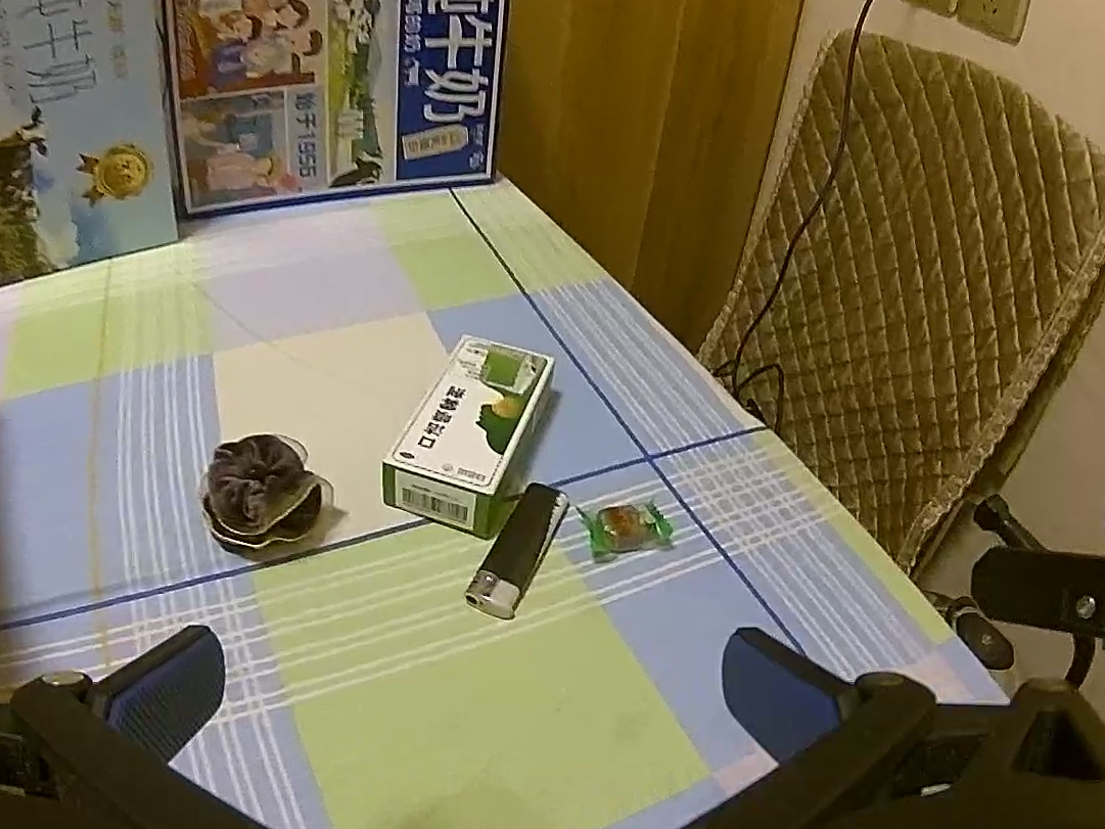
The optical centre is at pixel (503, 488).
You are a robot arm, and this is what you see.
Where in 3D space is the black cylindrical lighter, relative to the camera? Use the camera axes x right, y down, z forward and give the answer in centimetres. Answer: (1.5, 5.5, 35.2)
